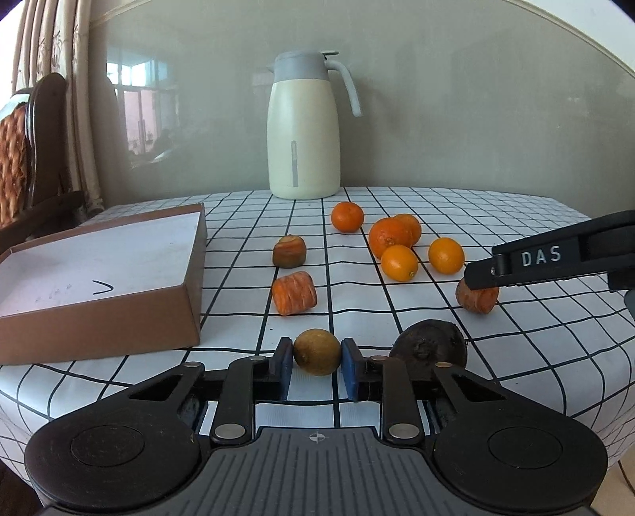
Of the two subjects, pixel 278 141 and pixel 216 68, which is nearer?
pixel 278 141

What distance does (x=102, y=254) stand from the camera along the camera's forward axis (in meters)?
0.31

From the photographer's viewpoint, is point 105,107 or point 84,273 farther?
point 105,107

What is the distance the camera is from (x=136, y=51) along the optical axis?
0.46m

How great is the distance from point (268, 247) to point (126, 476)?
29.6cm

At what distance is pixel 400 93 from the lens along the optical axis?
1.745 feet

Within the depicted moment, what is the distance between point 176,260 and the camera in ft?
0.97

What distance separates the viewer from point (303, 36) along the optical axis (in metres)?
0.48

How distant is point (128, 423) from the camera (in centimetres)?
5.6

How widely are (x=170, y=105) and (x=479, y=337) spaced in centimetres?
71.5

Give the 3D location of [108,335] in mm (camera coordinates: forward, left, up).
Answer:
(158, 138, -40)

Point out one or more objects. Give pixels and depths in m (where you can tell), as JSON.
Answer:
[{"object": "cream thermos jug", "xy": [304, 127], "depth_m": 0.449}, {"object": "small yellow-brown round fruit", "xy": [317, 352], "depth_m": 0.138}, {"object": "open brown cardboard box", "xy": [186, 285], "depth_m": 0.166}, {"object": "dark wrinkled fruit", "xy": [428, 347], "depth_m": 0.138}, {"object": "wooden chair", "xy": [23, 158]}]

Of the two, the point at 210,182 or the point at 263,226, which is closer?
the point at 263,226

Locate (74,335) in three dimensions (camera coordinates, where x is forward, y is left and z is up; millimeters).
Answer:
(149, 166, -42)

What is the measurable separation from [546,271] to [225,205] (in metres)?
0.49

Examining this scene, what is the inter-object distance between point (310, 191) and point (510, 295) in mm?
368

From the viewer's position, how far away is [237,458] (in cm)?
5.1

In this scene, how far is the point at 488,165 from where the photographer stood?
59.3 cm
